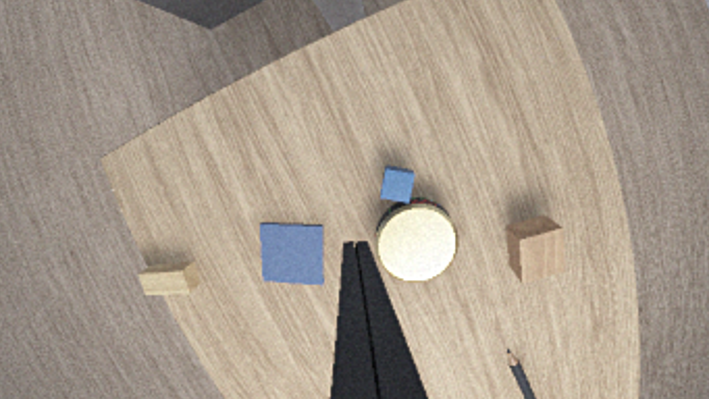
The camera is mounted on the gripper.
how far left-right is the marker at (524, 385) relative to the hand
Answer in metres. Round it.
right by 0.26
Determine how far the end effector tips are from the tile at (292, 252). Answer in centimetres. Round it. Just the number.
31
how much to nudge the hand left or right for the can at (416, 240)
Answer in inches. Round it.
right by 3
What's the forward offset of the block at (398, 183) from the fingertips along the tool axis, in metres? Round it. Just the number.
0.24
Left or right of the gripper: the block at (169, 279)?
left
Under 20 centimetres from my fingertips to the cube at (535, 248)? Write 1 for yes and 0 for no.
0
